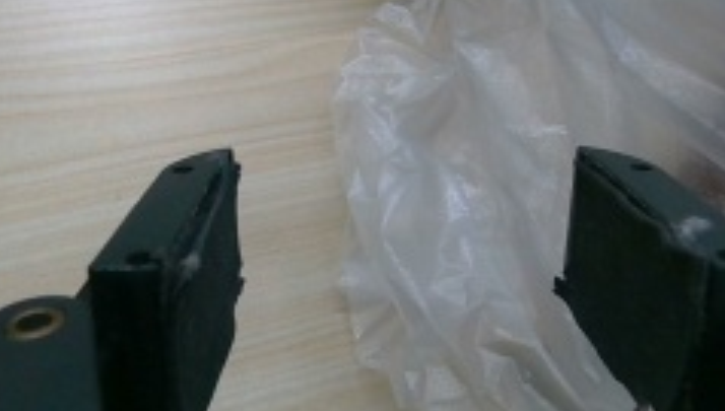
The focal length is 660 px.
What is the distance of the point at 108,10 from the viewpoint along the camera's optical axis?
0.810ft

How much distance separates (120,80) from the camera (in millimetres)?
225

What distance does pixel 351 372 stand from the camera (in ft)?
0.578

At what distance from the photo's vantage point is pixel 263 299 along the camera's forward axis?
0.184 metres

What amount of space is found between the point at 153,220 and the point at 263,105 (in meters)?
0.156

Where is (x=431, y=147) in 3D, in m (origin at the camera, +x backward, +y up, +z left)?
(-0.198, 0.018, -0.020)

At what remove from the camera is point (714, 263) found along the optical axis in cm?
6.9

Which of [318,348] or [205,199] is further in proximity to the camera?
[318,348]

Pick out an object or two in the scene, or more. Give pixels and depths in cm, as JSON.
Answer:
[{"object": "bag", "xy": [696, 13], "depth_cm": 9.5}]

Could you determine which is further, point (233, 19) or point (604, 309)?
point (233, 19)

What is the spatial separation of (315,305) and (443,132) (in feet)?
0.211

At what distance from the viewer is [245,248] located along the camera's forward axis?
193mm

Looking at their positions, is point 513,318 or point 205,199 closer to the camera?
point 205,199

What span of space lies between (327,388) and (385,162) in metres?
0.063

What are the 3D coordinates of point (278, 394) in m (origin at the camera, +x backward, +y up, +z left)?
(-0.169, -0.047, 0.021)

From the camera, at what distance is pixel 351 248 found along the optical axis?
0.197 meters

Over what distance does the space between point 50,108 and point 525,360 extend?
165 millimetres

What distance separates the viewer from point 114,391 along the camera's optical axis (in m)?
0.074
